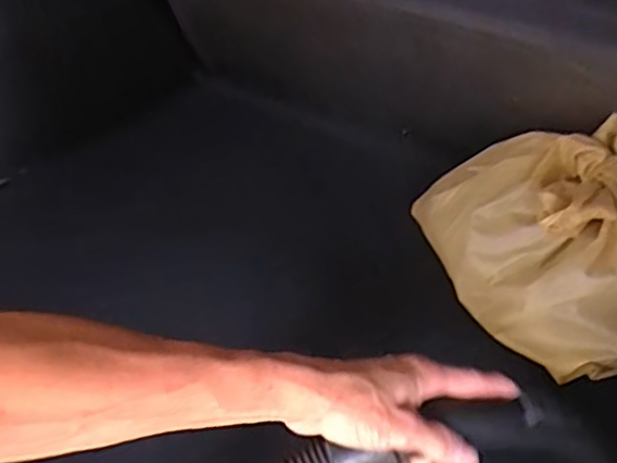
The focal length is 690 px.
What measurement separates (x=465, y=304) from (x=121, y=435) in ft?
1.233

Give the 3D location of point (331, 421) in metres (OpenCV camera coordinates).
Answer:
(0.015, 0.120, 0.432)

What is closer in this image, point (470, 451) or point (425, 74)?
point (470, 451)

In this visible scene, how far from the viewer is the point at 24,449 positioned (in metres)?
0.377

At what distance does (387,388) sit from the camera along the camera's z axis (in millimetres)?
437

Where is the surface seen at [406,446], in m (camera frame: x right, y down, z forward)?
(0.062, 0.136, 0.431)

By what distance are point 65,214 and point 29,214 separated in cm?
4.3

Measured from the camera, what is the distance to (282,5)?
861 millimetres

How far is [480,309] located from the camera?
650 mm

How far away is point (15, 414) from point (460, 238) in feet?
1.433

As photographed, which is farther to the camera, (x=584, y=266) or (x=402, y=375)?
(x=584, y=266)

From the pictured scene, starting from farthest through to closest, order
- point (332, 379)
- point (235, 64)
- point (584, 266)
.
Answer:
point (235, 64) → point (584, 266) → point (332, 379)

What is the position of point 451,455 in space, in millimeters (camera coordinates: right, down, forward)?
(94, 147, 445)

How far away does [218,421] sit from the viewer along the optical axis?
423 mm

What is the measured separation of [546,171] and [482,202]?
0.065 metres

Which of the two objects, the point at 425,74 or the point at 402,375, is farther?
the point at 425,74

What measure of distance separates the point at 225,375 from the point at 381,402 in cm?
10.0

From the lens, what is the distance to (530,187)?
2.092 feet

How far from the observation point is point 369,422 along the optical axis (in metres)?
0.428

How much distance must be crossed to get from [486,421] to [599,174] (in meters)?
0.278

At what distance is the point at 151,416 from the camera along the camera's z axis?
1.318ft

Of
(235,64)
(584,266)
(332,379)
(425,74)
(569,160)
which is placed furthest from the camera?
(235,64)

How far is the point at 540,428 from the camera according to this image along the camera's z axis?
479mm
